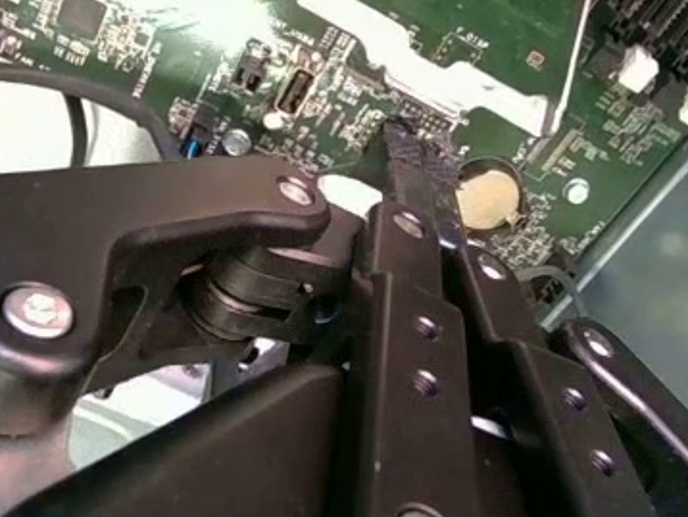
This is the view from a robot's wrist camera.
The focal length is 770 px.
Q1. Judging from the image, how far is the cpu cover at (402, 33) from the surface at (185, 116)?
A1. 6.5 centimetres

Q2. Judging from the image, how far is the surface at (214, 18) from the surface at (433, 383)?
A2. 14.4 centimetres

Q3. Judging from the image, how far is the surface at (348, 193) from the surface at (637, 47)?
A3. 9.6 centimetres

